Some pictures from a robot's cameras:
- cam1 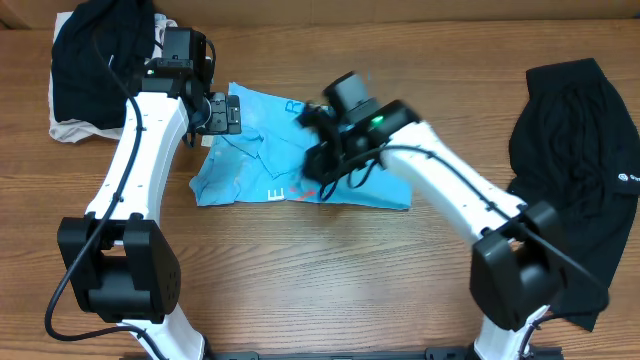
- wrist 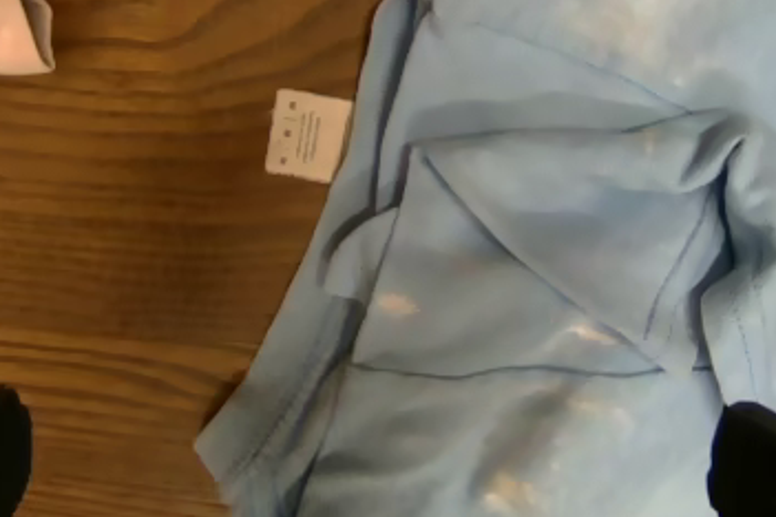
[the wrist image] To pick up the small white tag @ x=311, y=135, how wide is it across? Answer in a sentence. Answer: My estimate is 2.3 centimetres.
